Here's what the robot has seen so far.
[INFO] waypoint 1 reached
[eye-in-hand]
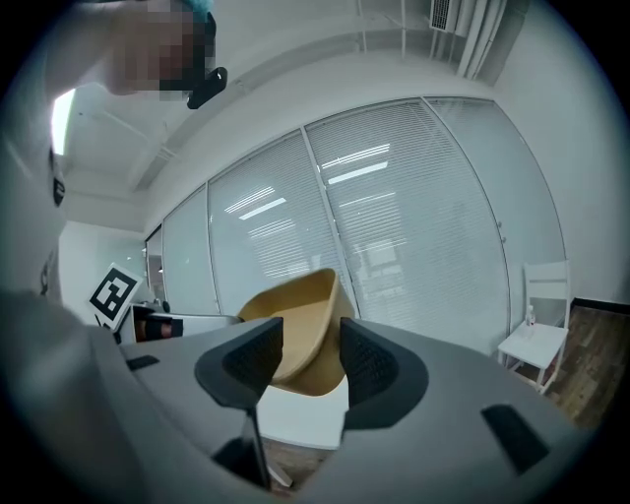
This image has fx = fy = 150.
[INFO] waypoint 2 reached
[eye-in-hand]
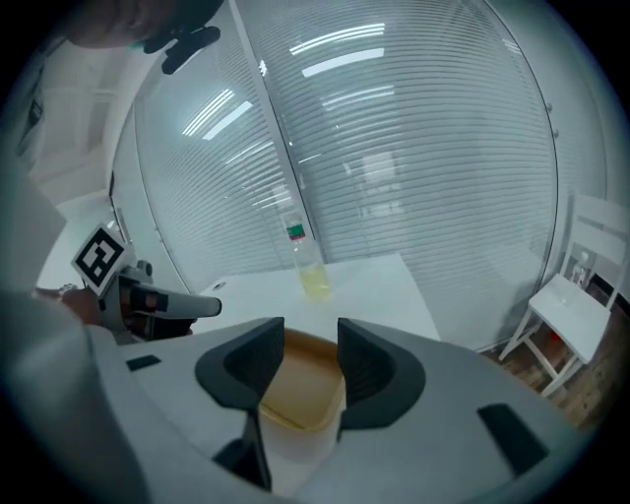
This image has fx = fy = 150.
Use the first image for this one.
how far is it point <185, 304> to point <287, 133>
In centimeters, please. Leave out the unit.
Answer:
196.4
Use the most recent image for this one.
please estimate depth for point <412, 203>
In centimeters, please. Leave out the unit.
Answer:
37.8
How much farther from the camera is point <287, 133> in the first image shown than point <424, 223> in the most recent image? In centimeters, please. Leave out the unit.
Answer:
65.2
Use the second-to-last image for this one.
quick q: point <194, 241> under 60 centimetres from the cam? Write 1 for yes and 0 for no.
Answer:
0
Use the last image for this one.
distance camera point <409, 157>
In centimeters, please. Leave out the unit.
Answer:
33.1
